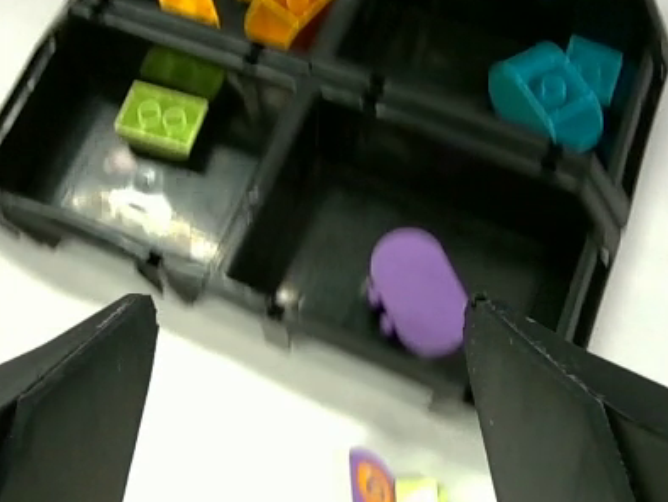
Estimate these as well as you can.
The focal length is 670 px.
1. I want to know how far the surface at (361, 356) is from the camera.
284 mm.
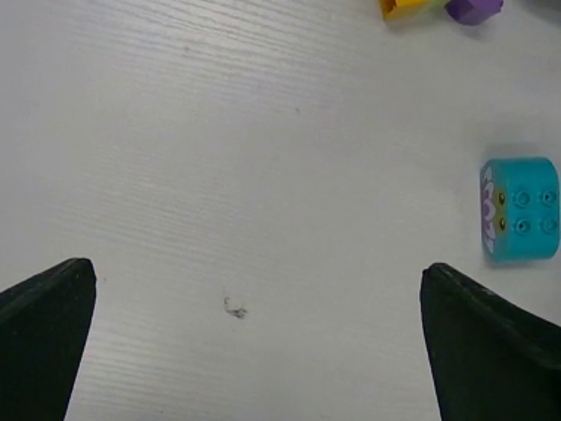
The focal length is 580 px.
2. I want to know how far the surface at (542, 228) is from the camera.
330 mm.
